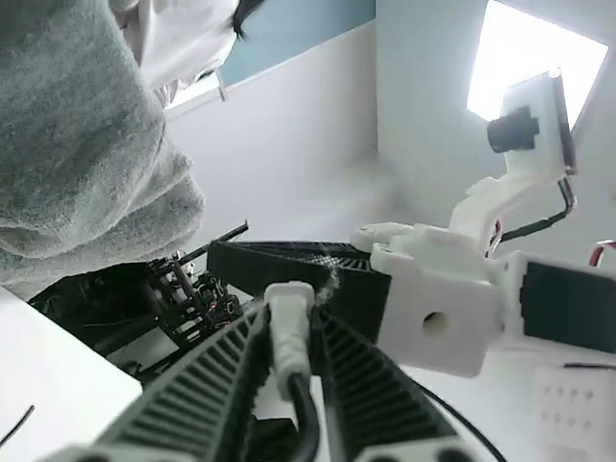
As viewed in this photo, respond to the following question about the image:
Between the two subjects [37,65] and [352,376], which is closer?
[352,376]

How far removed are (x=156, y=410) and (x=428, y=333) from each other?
0.104 m

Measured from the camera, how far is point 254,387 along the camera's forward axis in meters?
0.103

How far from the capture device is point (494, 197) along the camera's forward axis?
18.1cm

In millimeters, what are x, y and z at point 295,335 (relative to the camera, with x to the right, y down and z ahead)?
(-1, 28, 114)

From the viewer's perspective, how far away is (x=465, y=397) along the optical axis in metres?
2.876

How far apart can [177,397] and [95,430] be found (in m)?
0.481

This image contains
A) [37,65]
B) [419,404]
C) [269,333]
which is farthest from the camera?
[37,65]

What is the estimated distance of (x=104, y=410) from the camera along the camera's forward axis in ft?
1.745

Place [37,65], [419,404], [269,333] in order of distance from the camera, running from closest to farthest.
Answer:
[419,404] < [269,333] < [37,65]

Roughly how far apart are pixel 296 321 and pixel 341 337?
13mm

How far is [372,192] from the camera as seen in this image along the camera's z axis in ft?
13.209

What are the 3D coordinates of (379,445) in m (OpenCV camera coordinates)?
(0.015, 0.040, 0.080)

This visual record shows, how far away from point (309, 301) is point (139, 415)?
5.6 cm

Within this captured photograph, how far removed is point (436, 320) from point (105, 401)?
0.520 m

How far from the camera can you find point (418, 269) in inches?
6.10

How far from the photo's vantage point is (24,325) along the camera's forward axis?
0.450 metres

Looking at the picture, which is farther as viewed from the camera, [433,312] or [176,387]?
[433,312]

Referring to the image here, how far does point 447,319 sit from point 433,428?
8.0 centimetres

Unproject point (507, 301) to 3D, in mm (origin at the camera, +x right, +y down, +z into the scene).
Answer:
(74, 27, 155)

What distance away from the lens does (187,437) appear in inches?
3.18

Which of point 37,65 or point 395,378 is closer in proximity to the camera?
point 395,378

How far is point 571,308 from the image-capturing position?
0.500 feet
